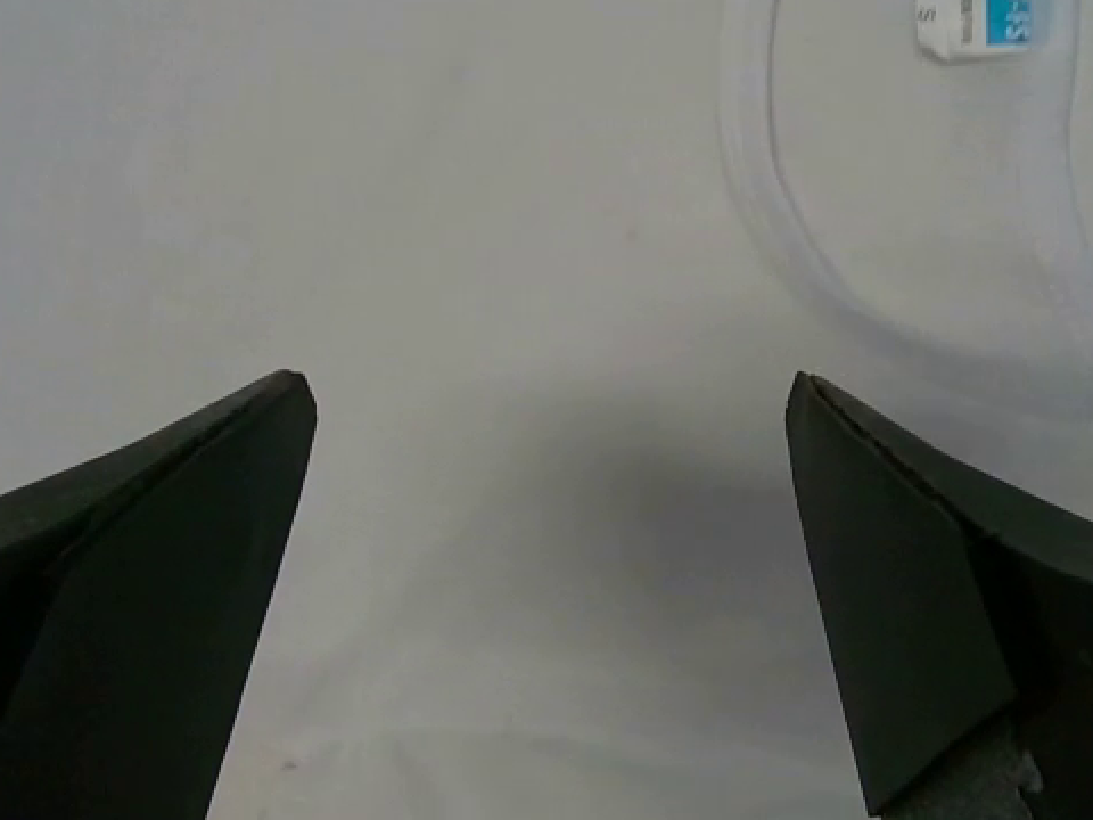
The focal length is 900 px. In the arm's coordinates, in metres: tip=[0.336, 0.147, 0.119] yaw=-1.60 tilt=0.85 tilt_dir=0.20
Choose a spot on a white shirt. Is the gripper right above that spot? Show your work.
White shirt: pixel (313, 80)
Spot straight below the gripper: (654, 335)
Error right in the picture ≈ -0.103 m
Error up in the picture ≈ 0.073 m
Picture right, in the arm's axes = (cos(yaw), sin(yaw)) = (cos(-1.60), sin(-1.60)) = (-0.029, -1.000)
Picture up, in the arm's axes = (-sin(yaw), cos(yaw)) = (1.000, -0.029)
Move = error right · picture right + error up · picture up = -0.103 · (-0.029, -1.000) + 0.073 · (1.000, -0.029) = (0.076, 0.101) m
Target = tip + move = (0.336, 0.147) + (0.076, 0.101) = (0.412, 0.248) m
Distance to move = √(0.076² + 0.101²) = 0.126 m
Lined up (within 0.02 m)? 0.126 ≥ 0.02, so no
